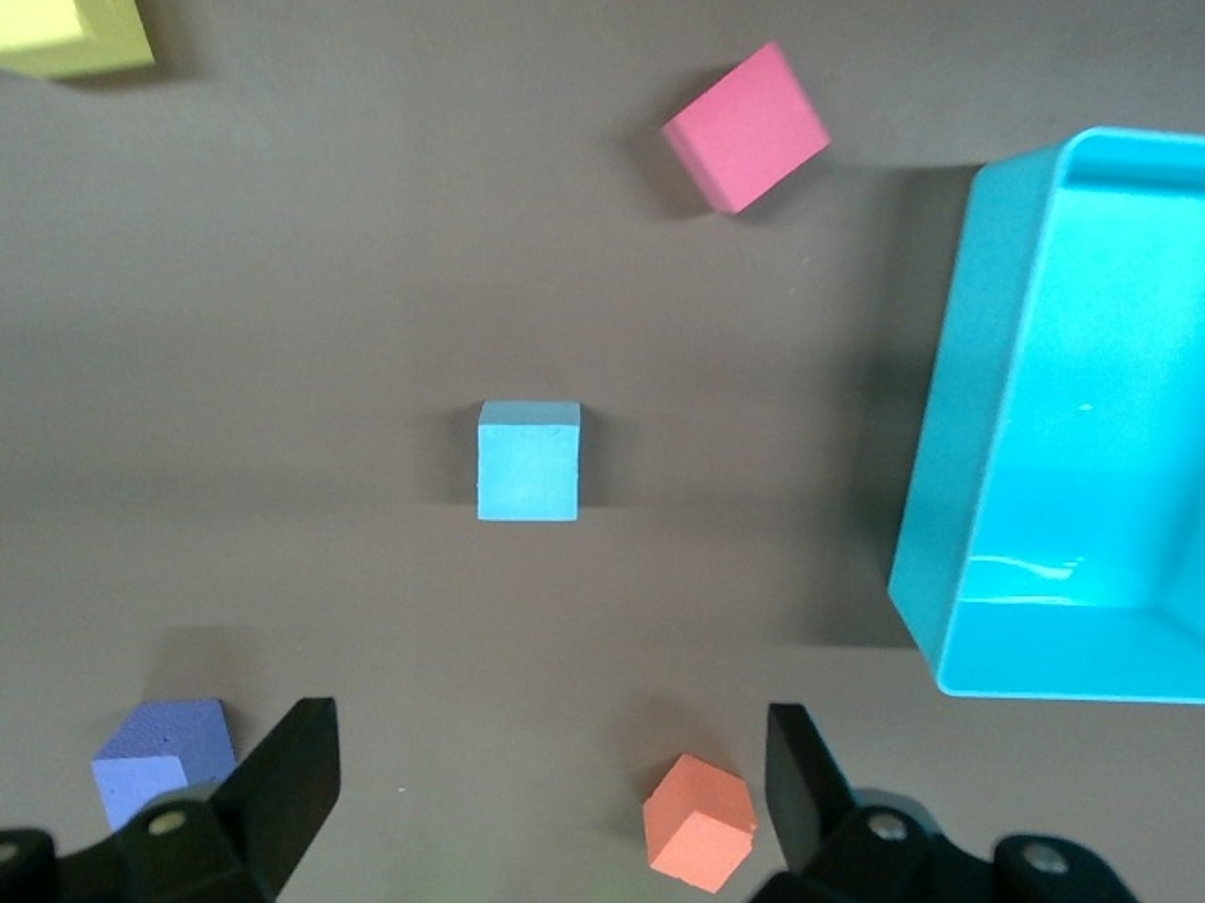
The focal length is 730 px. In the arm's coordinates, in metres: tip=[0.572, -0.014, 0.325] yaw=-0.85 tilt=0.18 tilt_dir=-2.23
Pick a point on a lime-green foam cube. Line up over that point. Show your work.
Lime-green foam cube: pixel (51, 38)
Going straight down, the gripper lands at: (567, 418)
Gap right in the image ≈ -0.242 m
Gap up in the image ≈ 0.198 m
Image right, in the arm's axes = (cos(yaw), sin(yaw)) = (cos(-0.85), sin(-0.85)) = (0.660, -0.751)
Image up, in the arm's axes = (-sin(yaw), cos(yaw)) = (0.751, 0.660)
Move = gap right × image right + gap up × image up = -0.242 × (0.660, -0.751) + 0.198 × (0.751, 0.660) = (-0.011, 0.312) m
New position = tip + move = (0.572, -0.014) + (-0.011, 0.312) = (0.561, 0.298) m
Length of the move = √((-0.011)² + 0.312²) = 0.312 m
Lined up before the move (within 0.02 m)? 0.312 ≥ 0.02, so no
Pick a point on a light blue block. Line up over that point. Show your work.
Light blue block: pixel (530, 441)
Going straight down, the gripper lands at: (567, 418)
Gap right in the image ≈ -0.021 m
Gap up in the image ≈ -0.009 m
Image right, in the arm's axes = (cos(yaw), sin(yaw)) = (cos(-0.85), sin(-0.85)) = (0.660, -0.751)
Image up, in the arm's axes = (-sin(yaw), cos(yaw)) = (0.751, 0.660)
Move = gap right × image right + gap up × image up = -0.021 × (0.660, -0.751) + (-0.009) × (0.751, 0.660) = (-0.021, 0.010) m
New position = tip + move = (0.572, -0.014) + (-0.021, 0.010) = (0.551, -0.004) m
Length of the move = √((-0.021)² + 0.010²) = 0.023 m
Lined up before the move (within 0.02 m)? 0.023 ≥ 0.02, so no
